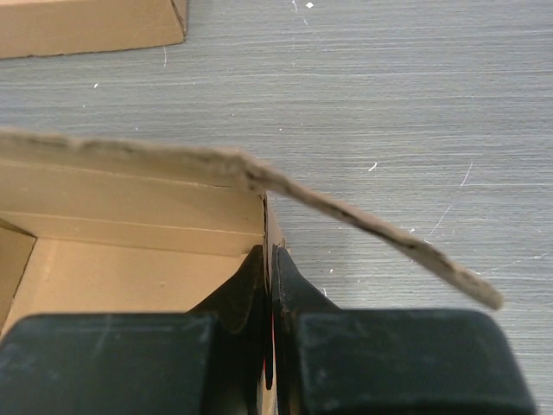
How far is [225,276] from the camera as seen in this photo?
31.7cm

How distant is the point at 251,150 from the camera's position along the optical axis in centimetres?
35.1

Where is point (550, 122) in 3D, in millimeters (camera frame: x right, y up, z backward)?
(285, 91, -343)

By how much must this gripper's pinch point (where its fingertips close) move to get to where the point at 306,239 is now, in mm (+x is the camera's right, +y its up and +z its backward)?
(35, -8, -175)

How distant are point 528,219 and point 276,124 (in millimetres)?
262

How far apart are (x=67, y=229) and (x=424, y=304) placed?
32.2 cm

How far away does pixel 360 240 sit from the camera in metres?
0.322

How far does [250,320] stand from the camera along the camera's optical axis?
80 mm

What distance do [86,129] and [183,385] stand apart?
39.5cm

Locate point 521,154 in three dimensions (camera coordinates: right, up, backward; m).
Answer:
(0.250, 0.057, -0.336)

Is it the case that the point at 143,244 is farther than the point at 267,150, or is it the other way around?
the point at 267,150

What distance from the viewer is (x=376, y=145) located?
345 millimetres

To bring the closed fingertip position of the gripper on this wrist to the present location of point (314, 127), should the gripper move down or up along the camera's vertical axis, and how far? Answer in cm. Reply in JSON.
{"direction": "up", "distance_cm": 10.5}

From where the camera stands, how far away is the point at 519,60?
1.187ft

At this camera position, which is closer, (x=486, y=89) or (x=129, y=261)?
(x=129, y=261)

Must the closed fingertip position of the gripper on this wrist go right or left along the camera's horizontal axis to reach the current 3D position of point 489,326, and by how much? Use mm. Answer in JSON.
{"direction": "right", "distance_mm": 24}

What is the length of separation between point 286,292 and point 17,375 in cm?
6.8

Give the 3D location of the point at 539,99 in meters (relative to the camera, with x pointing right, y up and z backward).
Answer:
(0.279, 0.116, -0.350)

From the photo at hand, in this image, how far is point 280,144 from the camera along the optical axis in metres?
0.350

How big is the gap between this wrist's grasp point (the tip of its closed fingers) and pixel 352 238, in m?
0.191

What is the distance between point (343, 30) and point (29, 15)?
33.0 centimetres

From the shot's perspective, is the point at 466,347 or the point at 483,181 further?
the point at 483,181

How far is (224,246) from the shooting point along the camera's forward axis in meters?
0.287

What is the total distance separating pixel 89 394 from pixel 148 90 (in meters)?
0.394

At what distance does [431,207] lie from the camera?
1.073ft

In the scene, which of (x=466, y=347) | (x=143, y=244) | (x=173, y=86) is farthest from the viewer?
(x=173, y=86)

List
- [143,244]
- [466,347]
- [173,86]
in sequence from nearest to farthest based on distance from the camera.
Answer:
[466,347] < [143,244] < [173,86]
